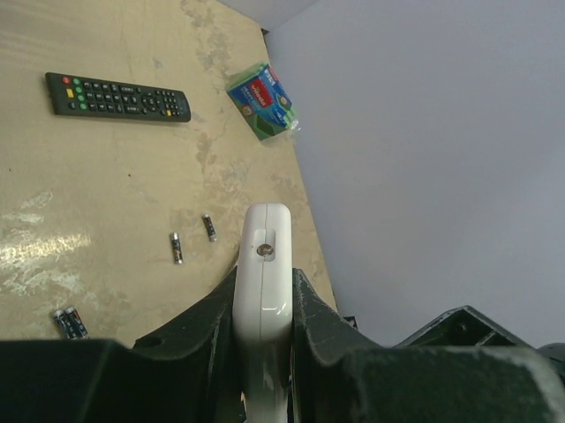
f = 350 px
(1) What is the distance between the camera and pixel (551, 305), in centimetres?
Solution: ~61.4 cm
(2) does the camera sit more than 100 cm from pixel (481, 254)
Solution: no
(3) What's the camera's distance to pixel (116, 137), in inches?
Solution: ~17.1 in
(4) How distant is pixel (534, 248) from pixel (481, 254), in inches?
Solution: ~3.4 in
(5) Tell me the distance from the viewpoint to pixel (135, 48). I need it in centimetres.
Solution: ~48.8 cm
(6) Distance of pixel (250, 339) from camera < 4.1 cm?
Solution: no
